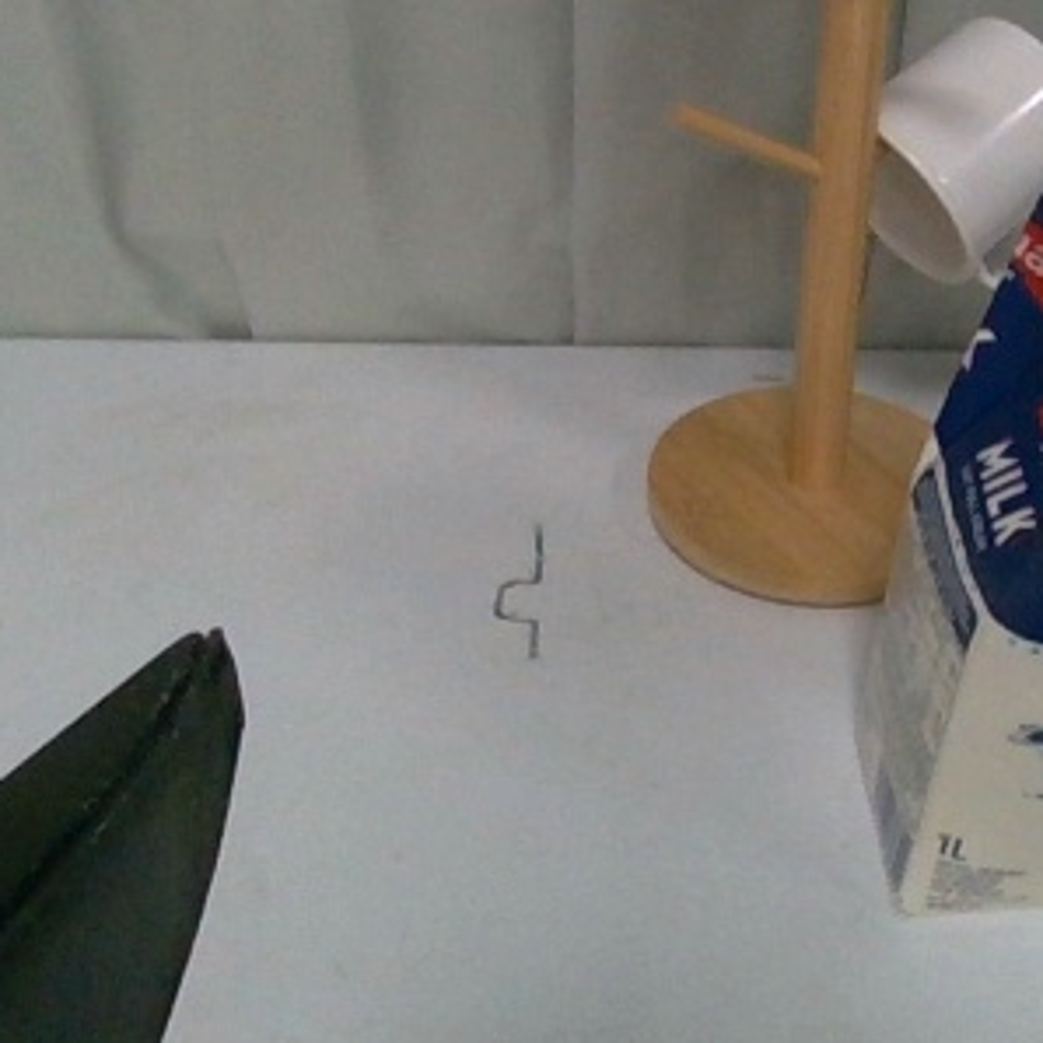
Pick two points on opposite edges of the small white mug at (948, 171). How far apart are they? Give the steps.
Real size ≈ 8.6 cm
Edge pixels: (896, 254), (1034, 39)
Size in pixels = √((1034 − 896)² + (254 − 39)²) = 255 px
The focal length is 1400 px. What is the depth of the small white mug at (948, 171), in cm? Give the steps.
Distance from the camera = focal length × real size / size in pixels = 1400 × 8.6 / 255 = 47.2 cm
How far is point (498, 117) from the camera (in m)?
0.541
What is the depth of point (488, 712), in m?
0.440
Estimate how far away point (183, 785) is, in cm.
9.0
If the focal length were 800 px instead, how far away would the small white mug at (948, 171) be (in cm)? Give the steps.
Distance from the camera = focal length × real size / size in pixels = 800 × 8.6 / 255 = 27.0 cm
